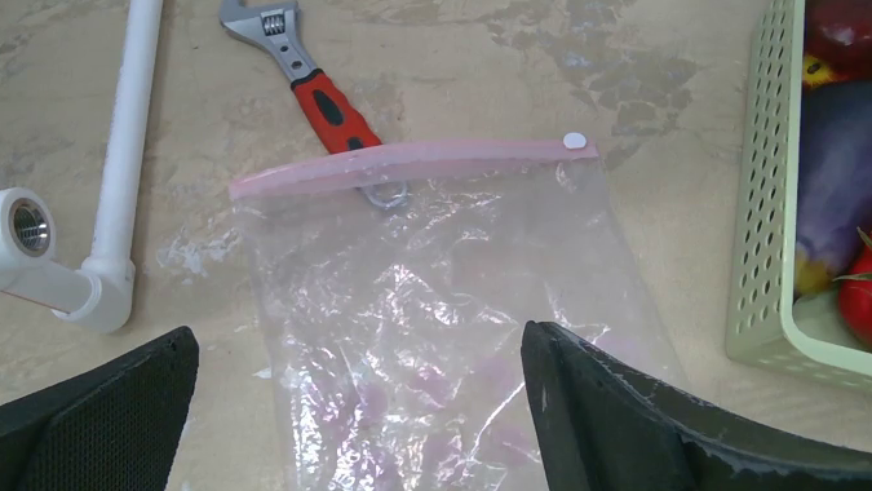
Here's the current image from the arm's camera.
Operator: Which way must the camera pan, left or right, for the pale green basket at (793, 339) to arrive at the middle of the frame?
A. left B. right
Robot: B
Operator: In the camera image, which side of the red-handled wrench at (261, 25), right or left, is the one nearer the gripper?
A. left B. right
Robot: B
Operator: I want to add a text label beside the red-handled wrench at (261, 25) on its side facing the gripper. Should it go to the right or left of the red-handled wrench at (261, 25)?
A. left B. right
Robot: B
